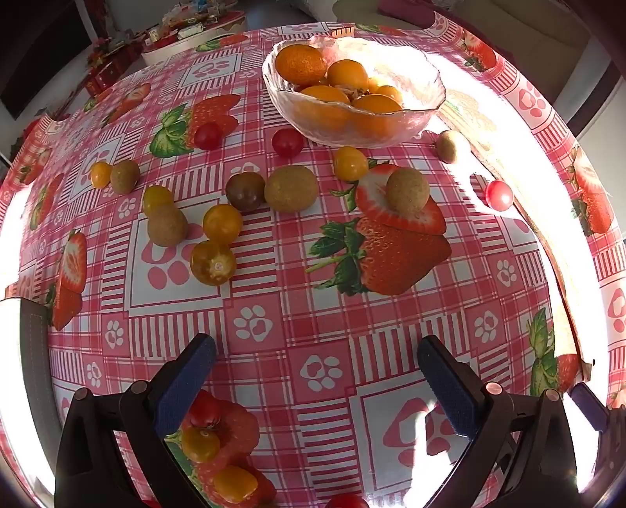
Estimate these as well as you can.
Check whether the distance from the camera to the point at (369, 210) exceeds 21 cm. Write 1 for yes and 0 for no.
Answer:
0
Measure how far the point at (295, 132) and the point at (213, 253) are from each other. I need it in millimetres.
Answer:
87 mm
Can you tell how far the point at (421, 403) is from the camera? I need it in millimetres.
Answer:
100 mm
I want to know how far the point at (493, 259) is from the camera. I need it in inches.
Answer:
4.8 in
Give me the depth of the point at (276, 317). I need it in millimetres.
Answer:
114 mm
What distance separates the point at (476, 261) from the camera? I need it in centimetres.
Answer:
12.2 cm
